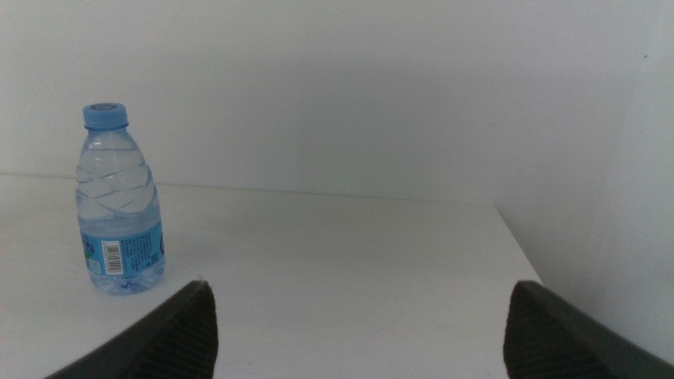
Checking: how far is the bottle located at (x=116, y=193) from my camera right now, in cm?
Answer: 39.2cm
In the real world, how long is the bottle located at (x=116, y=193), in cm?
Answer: 16.6cm
